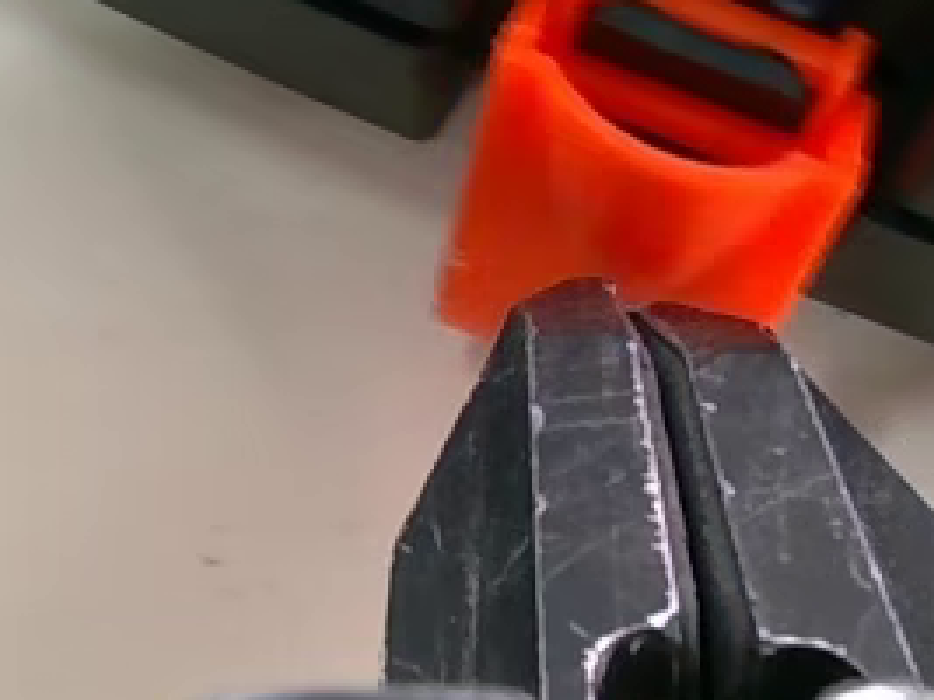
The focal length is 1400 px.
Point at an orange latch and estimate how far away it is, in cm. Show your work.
Location: (659, 145)
Edge pixels: (481, 119), (856, 206)
Span in the image = √((856 - 481)² + (206 - 119)²) = 385 px
Physical span ≈ 2.6 cm
Distance from the camera = focal length · physical span / span in the image = 1400 · 2.6 / 385 = 9.5 cm
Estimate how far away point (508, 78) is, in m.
0.093
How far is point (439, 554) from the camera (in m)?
0.068
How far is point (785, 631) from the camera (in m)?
0.061
